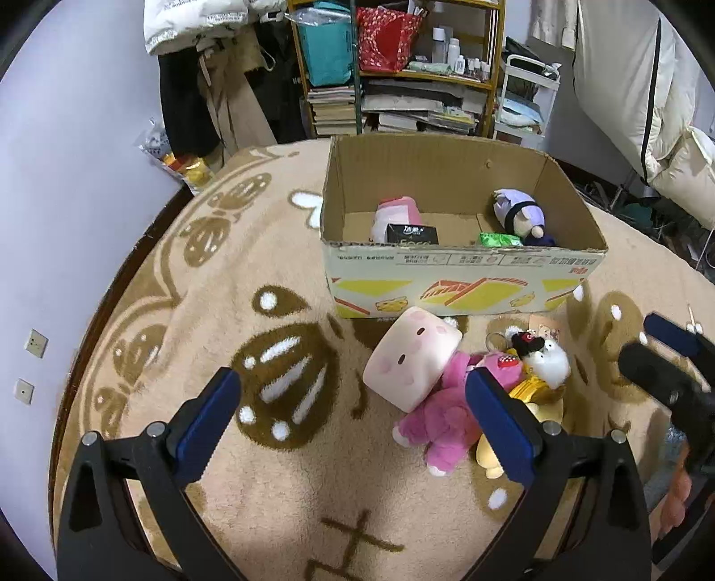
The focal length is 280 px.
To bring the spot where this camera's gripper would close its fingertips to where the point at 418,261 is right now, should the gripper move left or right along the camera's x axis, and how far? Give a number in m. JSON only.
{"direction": "right", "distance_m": 0.042}

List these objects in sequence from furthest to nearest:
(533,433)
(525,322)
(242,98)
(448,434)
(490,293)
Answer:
(242,98)
(525,322)
(490,293)
(448,434)
(533,433)

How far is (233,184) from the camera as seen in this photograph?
1.386ft

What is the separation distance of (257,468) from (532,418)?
0.735ft

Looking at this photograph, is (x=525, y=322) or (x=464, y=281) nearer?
(x=464, y=281)

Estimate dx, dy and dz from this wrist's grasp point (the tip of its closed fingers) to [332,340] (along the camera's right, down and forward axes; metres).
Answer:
(-0.019, 0.011, 0.122)

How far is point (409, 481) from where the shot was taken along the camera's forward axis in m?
0.185

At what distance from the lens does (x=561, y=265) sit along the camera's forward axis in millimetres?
171

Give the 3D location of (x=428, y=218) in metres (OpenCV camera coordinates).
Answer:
(0.091, -0.088, 0.316)

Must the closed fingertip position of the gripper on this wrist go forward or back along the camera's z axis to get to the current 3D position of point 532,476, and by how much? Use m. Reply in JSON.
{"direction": "back", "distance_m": 0.081}

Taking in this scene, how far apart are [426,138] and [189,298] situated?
12.17 inches

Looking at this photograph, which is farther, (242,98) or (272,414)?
(242,98)

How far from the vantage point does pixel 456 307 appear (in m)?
0.237

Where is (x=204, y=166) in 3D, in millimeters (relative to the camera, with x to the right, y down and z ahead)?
(-585, -493, 894)

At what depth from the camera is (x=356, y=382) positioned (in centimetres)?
23.4

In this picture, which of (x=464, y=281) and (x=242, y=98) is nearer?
(x=464, y=281)

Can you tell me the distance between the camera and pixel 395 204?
293 millimetres

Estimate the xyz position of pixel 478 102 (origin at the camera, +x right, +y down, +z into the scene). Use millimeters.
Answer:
(463, -698, 759)

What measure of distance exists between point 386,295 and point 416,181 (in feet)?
0.477

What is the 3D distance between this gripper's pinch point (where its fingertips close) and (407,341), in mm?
77

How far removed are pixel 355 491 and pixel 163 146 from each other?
114.9 cm

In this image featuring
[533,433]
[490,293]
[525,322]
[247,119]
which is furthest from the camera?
[247,119]

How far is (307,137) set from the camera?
101.6 cm

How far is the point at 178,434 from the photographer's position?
6.1 cm

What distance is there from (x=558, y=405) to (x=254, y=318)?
0.289 m

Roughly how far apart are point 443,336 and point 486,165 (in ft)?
0.640

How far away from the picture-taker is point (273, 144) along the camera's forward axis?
3.079ft
